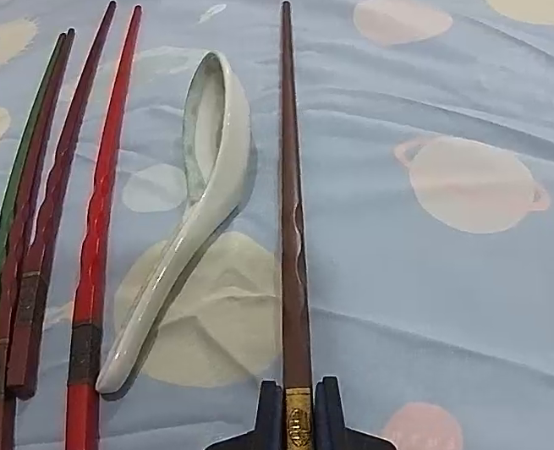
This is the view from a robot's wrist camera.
1. What depth would a depth sensor at the camera report for the point at (415,307)? A rough figure will do. Say it as you would aloud.
Fourteen centimetres.
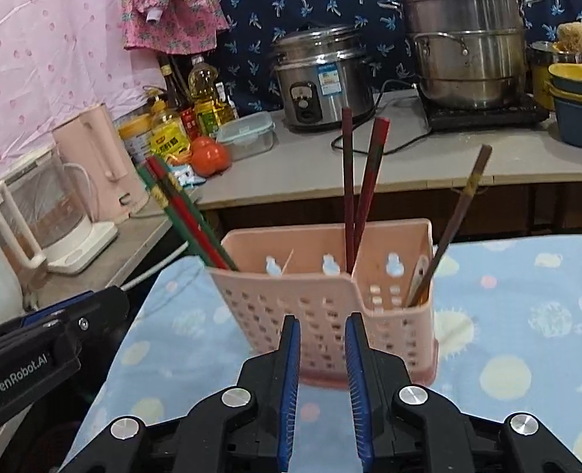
2. What depth would a depth sensor at the camera report for the point at (509,42)? A rough figure will do. Say it as you would aloud.
Fifty-seven centimetres.
